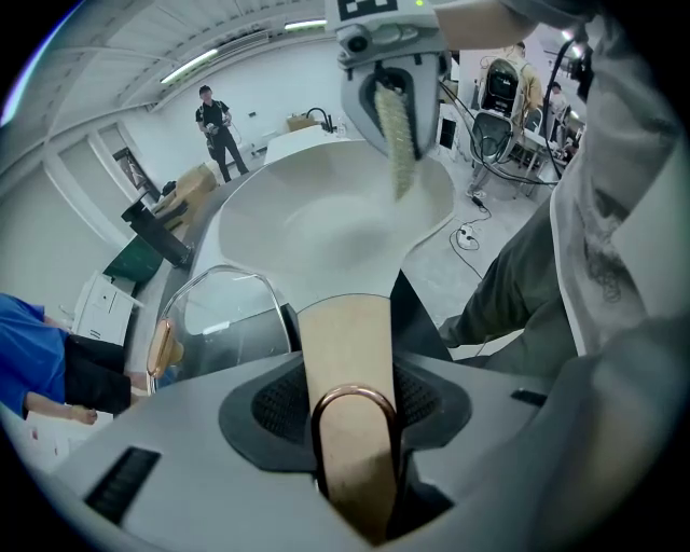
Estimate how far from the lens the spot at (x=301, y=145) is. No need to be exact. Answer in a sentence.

That's 1.39 m.

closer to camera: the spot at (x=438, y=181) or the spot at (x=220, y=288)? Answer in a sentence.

The spot at (x=438, y=181) sits closer.

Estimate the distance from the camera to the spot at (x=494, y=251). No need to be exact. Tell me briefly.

Looks like 1.10 m.

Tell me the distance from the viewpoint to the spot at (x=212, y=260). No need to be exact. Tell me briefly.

Approximately 0.31 m.

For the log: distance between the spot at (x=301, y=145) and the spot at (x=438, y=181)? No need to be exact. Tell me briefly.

About 1.80 m apart.

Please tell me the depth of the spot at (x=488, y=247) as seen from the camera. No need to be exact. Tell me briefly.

1.12 m, roughly.

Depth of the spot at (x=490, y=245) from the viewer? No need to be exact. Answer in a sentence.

I'd estimate 1.13 m.

